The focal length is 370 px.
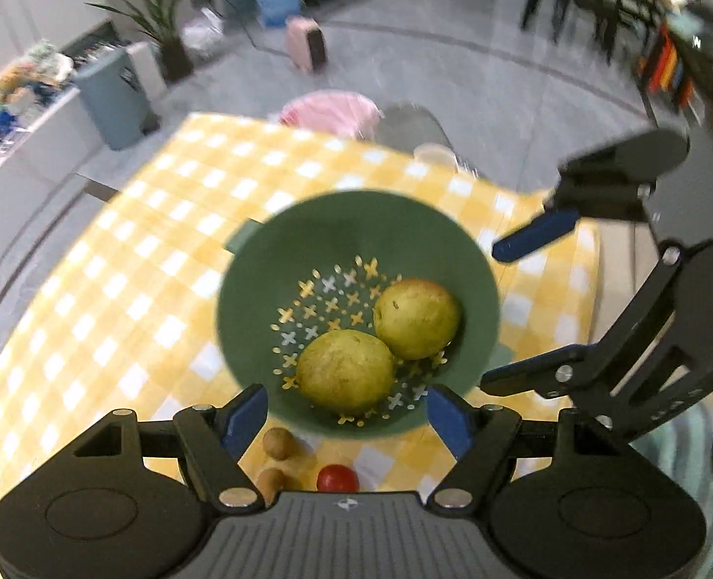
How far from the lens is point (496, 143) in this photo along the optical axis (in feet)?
3.472

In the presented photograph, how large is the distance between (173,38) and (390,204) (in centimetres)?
183.0

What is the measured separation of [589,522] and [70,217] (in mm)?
1518

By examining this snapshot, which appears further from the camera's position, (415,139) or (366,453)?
(415,139)

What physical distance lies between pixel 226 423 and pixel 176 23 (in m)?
2.257

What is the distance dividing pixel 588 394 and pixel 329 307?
0.771ft

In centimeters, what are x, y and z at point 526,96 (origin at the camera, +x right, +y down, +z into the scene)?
(69.2, -79.2, 122.8)

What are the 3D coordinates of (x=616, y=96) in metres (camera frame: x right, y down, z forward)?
(1.312, -0.991, 1.306)

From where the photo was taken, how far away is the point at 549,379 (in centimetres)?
13.2

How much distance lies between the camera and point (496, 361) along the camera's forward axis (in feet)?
0.662

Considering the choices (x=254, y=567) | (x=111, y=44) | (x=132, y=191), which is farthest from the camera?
(x=111, y=44)

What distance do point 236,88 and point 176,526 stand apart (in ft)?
5.452

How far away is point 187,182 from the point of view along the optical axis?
42.2 centimetres

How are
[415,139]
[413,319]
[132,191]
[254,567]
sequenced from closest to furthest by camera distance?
[254,567] < [413,319] < [132,191] < [415,139]

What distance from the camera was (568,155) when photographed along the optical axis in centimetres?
103.4

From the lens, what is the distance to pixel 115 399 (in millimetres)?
279

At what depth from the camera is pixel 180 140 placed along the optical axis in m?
0.478

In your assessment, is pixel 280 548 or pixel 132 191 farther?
pixel 132 191

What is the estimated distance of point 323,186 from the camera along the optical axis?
399 mm

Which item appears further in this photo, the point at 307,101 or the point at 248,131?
the point at 307,101

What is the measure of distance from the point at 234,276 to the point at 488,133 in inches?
43.58

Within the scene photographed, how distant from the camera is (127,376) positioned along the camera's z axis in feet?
0.955

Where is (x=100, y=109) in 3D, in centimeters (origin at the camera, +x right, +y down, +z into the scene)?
(-97.0, -71.0, 102.4)
